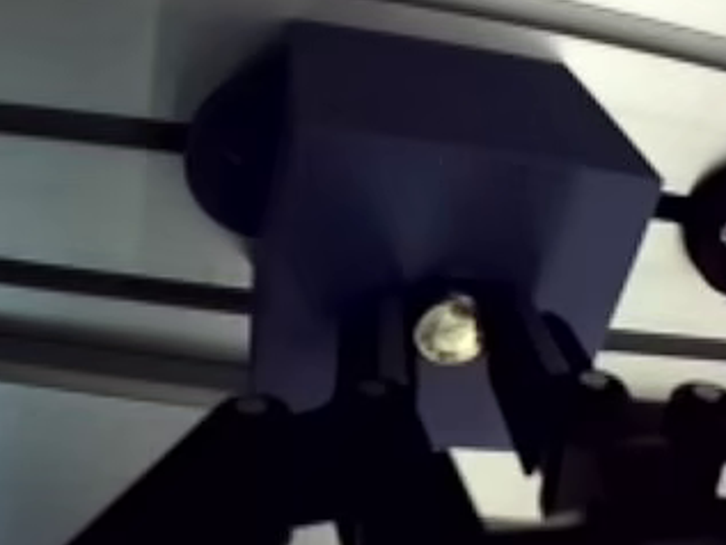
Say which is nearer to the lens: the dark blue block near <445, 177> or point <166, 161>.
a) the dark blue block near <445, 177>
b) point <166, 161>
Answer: a) the dark blue block near <445, 177>
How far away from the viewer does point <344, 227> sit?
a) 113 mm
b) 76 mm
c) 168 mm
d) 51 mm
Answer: c) 168 mm
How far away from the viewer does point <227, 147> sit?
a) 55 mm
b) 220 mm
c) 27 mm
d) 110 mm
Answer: b) 220 mm
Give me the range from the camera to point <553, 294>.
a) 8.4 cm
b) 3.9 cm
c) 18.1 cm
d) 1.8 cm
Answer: c) 18.1 cm
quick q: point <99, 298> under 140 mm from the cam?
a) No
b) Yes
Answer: a) No
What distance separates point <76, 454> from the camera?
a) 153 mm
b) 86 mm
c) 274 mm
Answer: c) 274 mm
